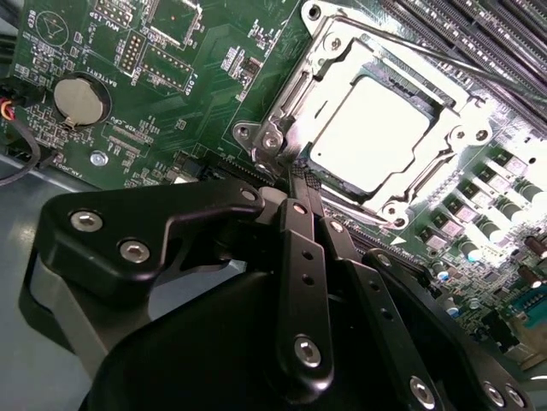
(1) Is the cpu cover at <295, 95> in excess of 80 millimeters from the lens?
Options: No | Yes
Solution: Yes
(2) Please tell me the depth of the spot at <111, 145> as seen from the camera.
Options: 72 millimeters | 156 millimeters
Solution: 156 millimeters
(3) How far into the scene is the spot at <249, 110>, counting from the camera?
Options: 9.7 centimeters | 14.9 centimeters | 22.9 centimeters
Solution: 14.9 centimeters
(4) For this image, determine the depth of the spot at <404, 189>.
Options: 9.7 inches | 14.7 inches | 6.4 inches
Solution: 6.4 inches
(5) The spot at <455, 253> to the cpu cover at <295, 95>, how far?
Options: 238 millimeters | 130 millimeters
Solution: 130 millimeters
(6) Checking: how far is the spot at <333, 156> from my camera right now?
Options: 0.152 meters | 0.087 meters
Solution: 0.152 meters
